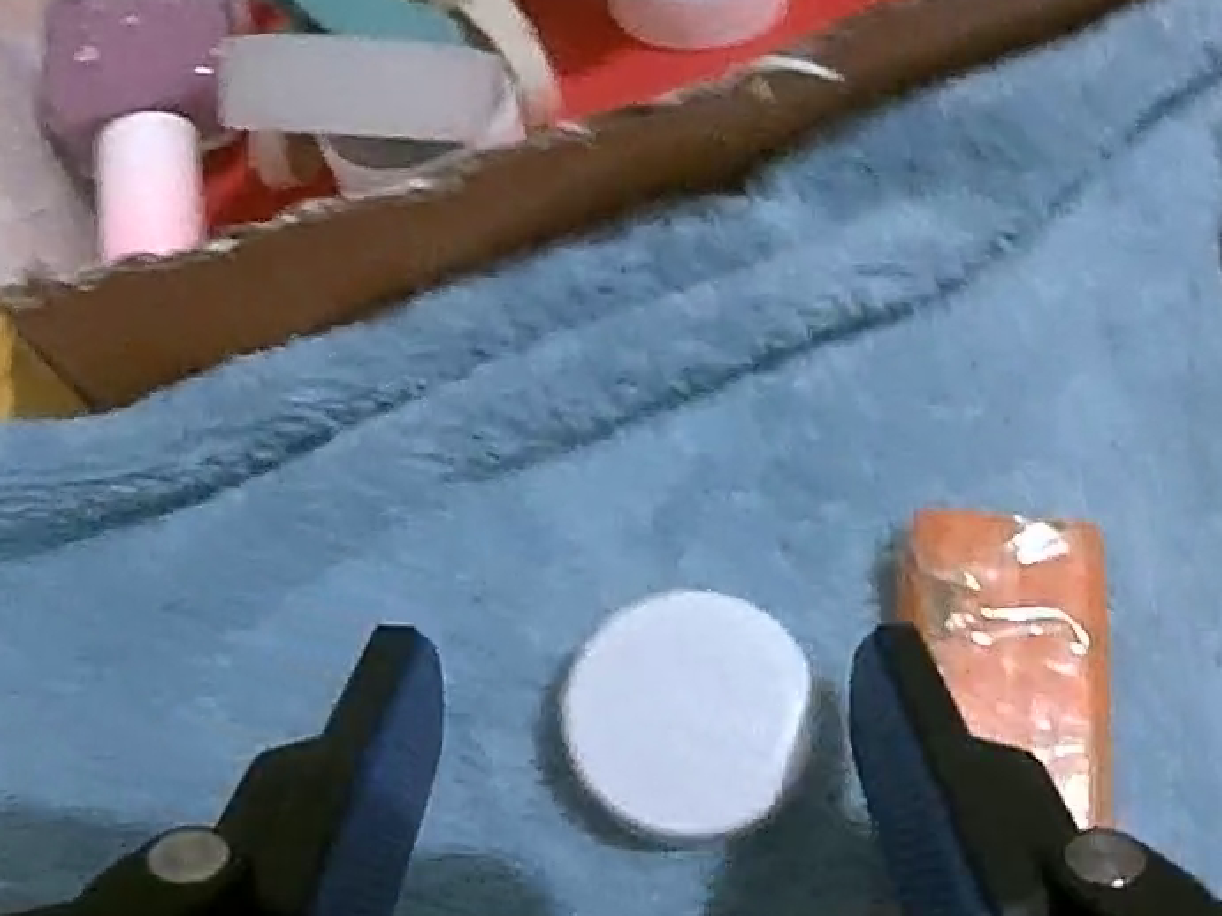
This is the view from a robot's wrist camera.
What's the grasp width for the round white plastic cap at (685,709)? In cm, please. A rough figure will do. 3 cm, roughly.
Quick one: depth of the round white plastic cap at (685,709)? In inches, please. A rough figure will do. Close to 5 in.
